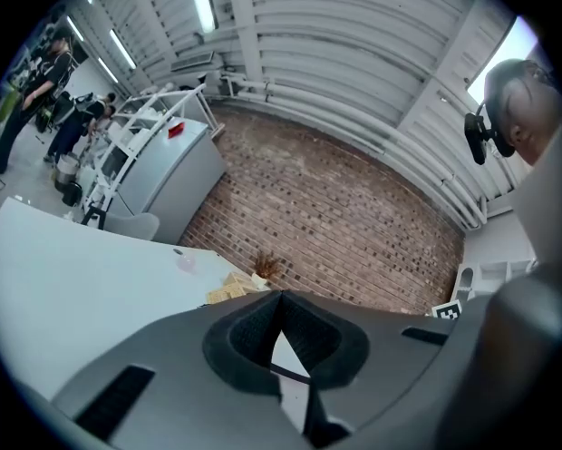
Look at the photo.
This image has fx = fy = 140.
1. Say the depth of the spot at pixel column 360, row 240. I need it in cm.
Around 122.7 centimeters.
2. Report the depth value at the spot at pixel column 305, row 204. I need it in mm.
Around 1313 millimeters.
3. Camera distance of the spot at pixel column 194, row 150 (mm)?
Around 856 millimeters.
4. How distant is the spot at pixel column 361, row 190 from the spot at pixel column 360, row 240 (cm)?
Around 54.2 centimeters.
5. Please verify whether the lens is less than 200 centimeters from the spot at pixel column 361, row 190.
Yes.
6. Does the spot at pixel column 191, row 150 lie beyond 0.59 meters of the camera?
Yes.
